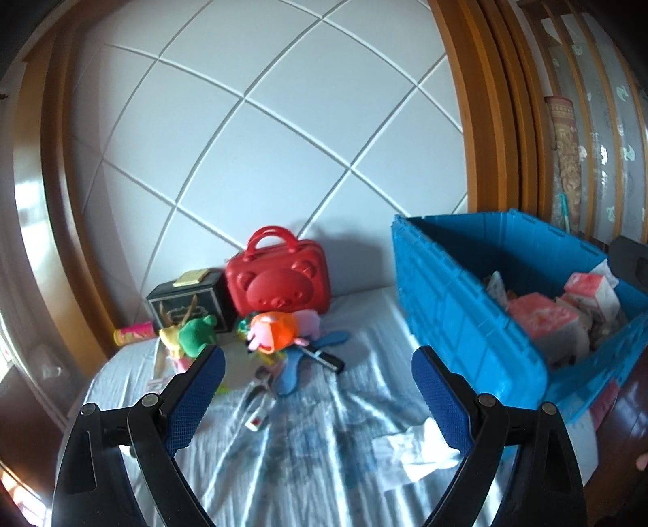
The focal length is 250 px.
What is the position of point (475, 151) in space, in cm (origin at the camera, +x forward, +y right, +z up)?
(64.1, 52.5, 42.2)

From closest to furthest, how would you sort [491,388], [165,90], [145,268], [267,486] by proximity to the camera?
[491,388]
[267,486]
[165,90]
[145,268]

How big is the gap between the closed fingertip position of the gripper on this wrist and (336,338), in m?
0.55

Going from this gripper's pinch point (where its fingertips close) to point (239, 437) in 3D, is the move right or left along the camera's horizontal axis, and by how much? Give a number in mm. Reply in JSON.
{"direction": "left", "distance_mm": 163}

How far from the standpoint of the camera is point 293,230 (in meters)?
0.80

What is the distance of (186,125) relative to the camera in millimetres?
613

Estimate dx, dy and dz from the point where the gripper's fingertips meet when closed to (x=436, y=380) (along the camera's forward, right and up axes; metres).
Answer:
(-0.046, 0.046, -0.006)

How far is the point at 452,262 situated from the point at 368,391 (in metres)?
0.33

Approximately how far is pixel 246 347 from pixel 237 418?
0.831 ft

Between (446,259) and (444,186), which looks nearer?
(446,259)

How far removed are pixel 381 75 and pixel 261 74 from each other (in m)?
0.39

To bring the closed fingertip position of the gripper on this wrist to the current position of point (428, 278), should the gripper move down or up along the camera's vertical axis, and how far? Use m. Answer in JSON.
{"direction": "up", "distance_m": 0.032}

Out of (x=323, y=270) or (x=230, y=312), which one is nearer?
(x=323, y=270)

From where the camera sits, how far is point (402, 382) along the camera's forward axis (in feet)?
1.63

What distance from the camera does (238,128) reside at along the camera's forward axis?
64.9cm

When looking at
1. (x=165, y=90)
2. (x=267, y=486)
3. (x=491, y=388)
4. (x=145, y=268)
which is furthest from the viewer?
(x=145, y=268)

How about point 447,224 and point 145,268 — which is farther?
point 145,268

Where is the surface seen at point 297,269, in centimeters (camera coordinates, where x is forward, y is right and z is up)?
(68.2, -6.1, 1.9)

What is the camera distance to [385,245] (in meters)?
0.86

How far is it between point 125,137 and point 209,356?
959 millimetres

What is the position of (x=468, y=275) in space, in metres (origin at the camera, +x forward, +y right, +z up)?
(0.270, 0.184, 0.001)

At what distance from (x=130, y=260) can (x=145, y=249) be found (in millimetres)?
93

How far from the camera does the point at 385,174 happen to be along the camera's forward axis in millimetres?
760

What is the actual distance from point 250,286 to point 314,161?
0.43 meters

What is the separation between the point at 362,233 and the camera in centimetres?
83.4

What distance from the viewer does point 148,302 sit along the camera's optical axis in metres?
0.70

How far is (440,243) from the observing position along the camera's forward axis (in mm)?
626
